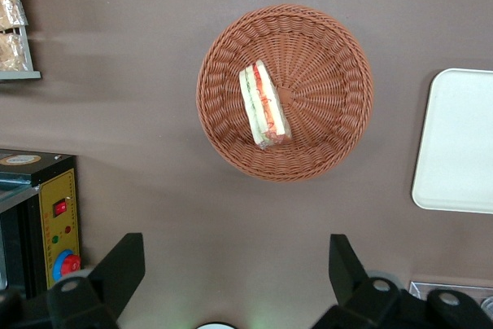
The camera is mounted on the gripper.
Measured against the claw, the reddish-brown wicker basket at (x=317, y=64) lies right.
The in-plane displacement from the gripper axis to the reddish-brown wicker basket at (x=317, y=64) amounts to 11.1 centimetres right and 11.3 centimetres up.
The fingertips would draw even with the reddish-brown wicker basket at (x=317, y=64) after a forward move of 41.1 centimetres.
